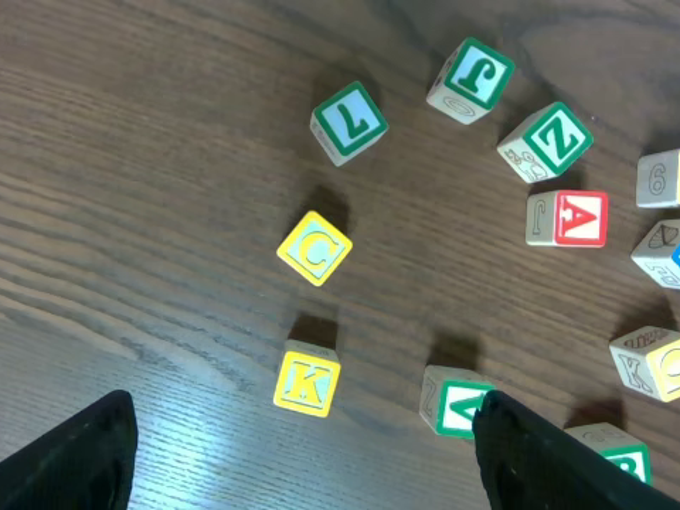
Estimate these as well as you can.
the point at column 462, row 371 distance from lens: 27.4 cm.
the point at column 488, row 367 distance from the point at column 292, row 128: 18.5 cm.
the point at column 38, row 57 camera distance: 25.1 cm.
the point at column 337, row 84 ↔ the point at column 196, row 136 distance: 8.9 cm.
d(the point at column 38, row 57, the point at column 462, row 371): 30.6 cm.
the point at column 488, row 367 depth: 28.5 cm.
